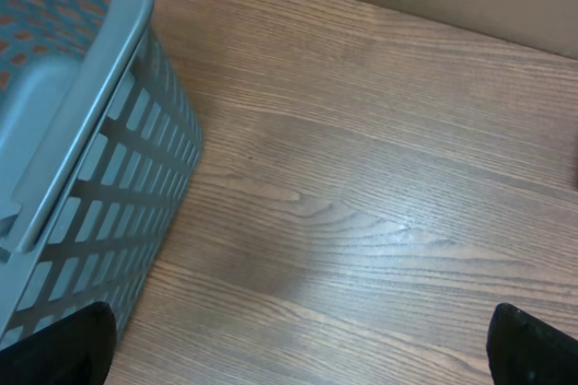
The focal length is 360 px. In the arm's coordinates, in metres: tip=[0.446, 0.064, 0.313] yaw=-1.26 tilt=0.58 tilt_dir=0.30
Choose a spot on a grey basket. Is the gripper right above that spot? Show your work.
Grey basket: at (73, 132)
Spot straight below the gripper: (294, 260)
Gap right in the picture: about -0.095 m
Gap up in the picture: about 0.067 m
Picture right, in the arm's axes = (cos(yaw), sin(yaw)) = (cos(-1.26), sin(-1.26)) = (0.306, -0.952)
Picture up, in the arm's axes = (-sin(yaw), cos(yaw)) = (0.952, 0.306)
Move = gap right * picture right + gap up * picture up = -0.095 * (0.306, -0.952) + 0.067 * (0.952, 0.306) = (0.035, 0.111) m
New position = tip + move = (0.446, 0.064) + (0.035, 0.111) = (0.481, 0.175) m
Distance to move = sqrt(0.035^2 + 0.111^2) = 0.116 m
Lined up (within 0.02 m)? 0.116 >= 0.02, so no
